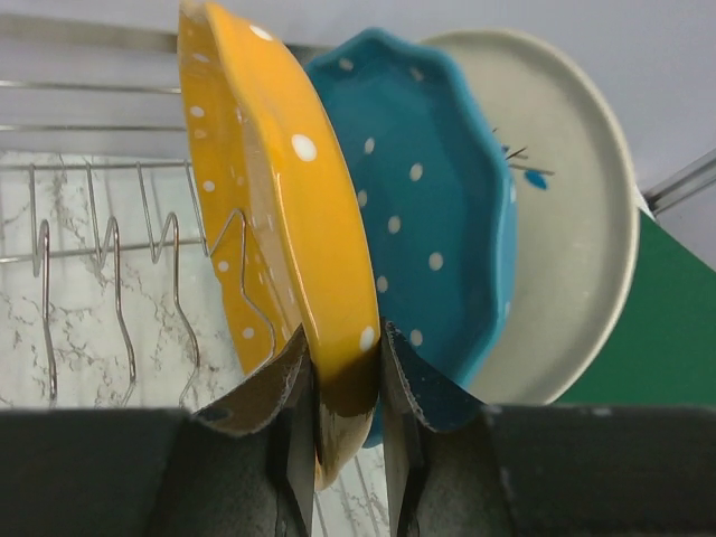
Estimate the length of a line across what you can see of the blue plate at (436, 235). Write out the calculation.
Physical span: about 14.6 cm
Opposite edges: (380, 30), (482, 361)
Span in the image = sqrt((482 - 380)^2 + (361 - 30)^2) = 346 px
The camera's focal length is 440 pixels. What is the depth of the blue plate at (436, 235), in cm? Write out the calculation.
Depth = focal length * physical span / span in the image = 440 * 14.6 / 346 = 18.6 cm
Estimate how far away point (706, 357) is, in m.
0.369
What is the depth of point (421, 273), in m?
0.192
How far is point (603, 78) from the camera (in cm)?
35.6
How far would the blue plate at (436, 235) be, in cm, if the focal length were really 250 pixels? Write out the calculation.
Depth = focal length * physical span / span in the image = 250 * 14.6 / 346 = 10.5 cm
